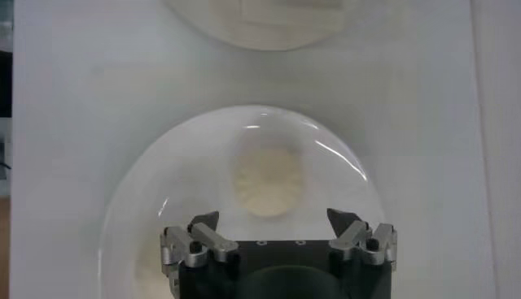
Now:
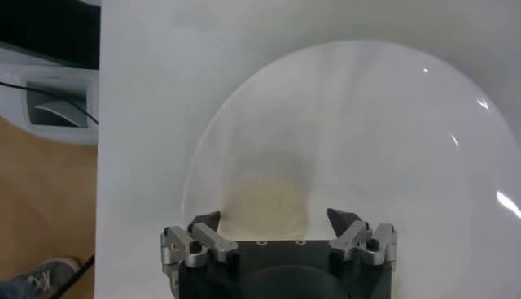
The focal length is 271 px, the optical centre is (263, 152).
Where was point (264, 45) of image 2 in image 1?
[170, 111]
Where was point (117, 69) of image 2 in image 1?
[31, 138]
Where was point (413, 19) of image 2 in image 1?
[290, 85]
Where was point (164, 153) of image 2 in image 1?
[82, 212]
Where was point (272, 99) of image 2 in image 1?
[177, 158]
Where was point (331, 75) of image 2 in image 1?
[225, 134]
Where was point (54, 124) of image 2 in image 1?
out of view
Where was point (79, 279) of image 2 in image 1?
out of view
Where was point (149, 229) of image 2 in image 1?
[68, 286]
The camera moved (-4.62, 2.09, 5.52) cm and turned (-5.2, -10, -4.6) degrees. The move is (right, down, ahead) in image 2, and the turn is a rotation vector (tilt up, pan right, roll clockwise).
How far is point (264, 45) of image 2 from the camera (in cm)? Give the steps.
In image 1: (170, 111)
Lens distortion: small
Corrected for the turn = (170, 111) rotated by (5.2, 10, 4.6) degrees = (224, 82)
Shift in x = 224 − 264 = -40 px
Pixels from centre = 224 − 263 = -39 px
Depth = (focal length × move right − pixels from centre × move ahead) ÷ shift = (271 × (-4.62) − (-39) × 5.52) ÷ (-40) = (-1252.02 − (-215.28)) ÷ (-40) = -1036.74 ÷ (-40) = 25.9 cm
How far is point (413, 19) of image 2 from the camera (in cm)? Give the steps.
In image 1: (290, 85)
Lens distortion: small
Corrected for the turn = (290, 85) rotated by (5.2, 10, 4.6) degrees = (347, 60)
Shift in x = 347 − 413 = -66 px
Pixels from centre = 347 − 263 = 84 px
Depth = (focal length × move right − pixels from centre × move ahead) ÷ shift = (271 × (-4.62) − 84 × 5.52) ÷ (-66) = (-1252.02 − 463.68) ÷ (-66) = -1715.7 ÷ (-66) = 26.0 cm
